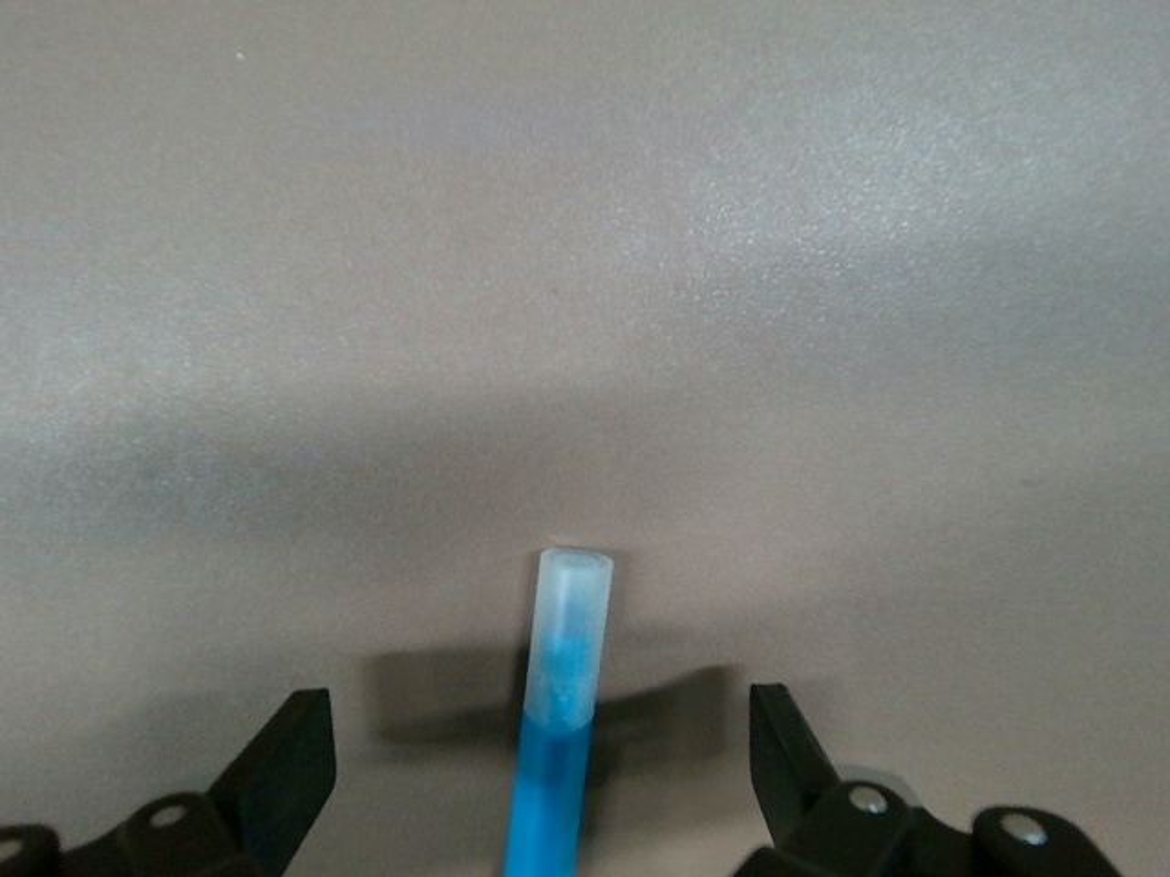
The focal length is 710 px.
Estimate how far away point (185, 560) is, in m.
0.154
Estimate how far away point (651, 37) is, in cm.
14.1
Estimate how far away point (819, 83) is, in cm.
14.3
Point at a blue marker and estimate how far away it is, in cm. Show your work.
Location: (563, 704)
Edge pixels: (521, 710), (593, 719)
Size in the image = sqrt((593 - 521)^2 + (719 - 710)^2) = 73 px
Real size: about 1.6 cm
Depth = focal length * real size / size in the image = 710 * 1.6 / 73 = 15.6 cm
